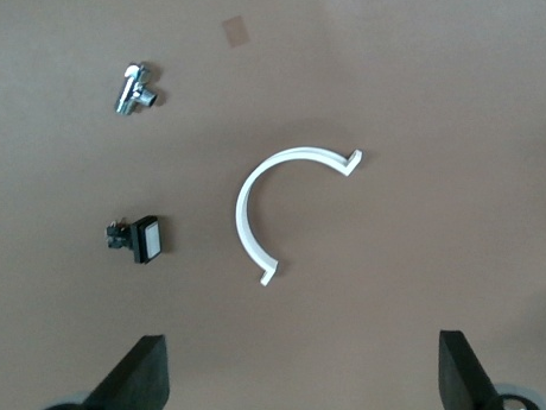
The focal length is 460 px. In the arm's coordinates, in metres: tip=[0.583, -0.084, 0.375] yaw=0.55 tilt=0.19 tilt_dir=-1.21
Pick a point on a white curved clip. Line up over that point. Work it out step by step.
White curved clip: at (327, 157)
Going straight down, the gripper lands at: (337, 133)
Gap right in the picture ~ -0.011 m
Gap up in the picture ~ -0.022 m
Picture right, in the arm's axes = (cos(yaw), sin(yaw)) = (cos(0.55), sin(0.55)) = (0.853, 0.523)
Picture up, in the arm's axes = (-sin(yaw), cos(yaw)) = (-0.523, 0.853)
Move = gap right * picture right + gap up * picture up = -0.011 * (0.853, 0.523) + (-0.022) * (-0.523, 0.853) = (0.002, -0.025) m
Goal = tip + move = (0.583, -0.084) + (0.002, -0.025) = (0.585, -0.109) m
Length of the move = sqrt(0.002**2 + (-0.025)**2) = 0.025 m
Lined up before the move (within 0.02 m)? 0.025 >= 0.02, so no
